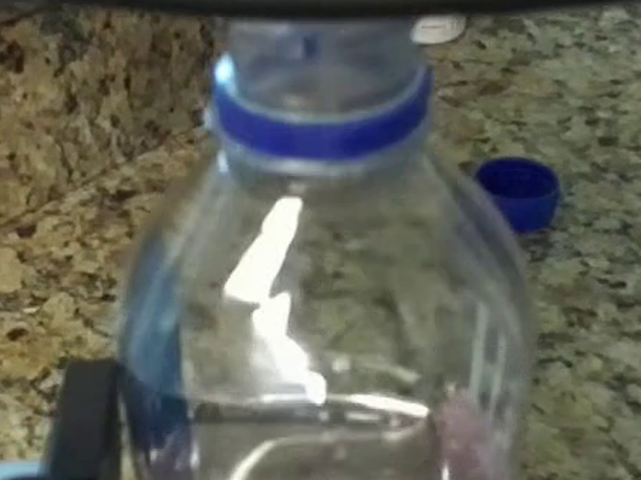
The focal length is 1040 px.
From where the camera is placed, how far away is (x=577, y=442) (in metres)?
0.316

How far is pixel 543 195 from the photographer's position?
39.8cm

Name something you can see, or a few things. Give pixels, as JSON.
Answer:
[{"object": "round blue plastic cap", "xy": [518, 192]}, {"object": "clear plastic bottle", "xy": [329, 358]}]

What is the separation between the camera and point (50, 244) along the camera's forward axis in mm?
377

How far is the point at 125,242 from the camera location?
1.247 ft

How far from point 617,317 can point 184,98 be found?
19.0cm

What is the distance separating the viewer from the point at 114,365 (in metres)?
0.150

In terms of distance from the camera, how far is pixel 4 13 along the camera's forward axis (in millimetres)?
337

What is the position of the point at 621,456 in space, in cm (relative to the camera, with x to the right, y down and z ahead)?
(8.7, 6.4, 31.2)

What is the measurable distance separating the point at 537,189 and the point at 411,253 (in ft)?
0.831

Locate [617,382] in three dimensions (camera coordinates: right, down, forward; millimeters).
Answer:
(92, 45, 335)

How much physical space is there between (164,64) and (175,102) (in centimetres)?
2.0

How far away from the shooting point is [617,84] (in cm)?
47.8

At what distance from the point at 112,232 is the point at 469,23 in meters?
0.227

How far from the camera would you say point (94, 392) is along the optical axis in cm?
14.0
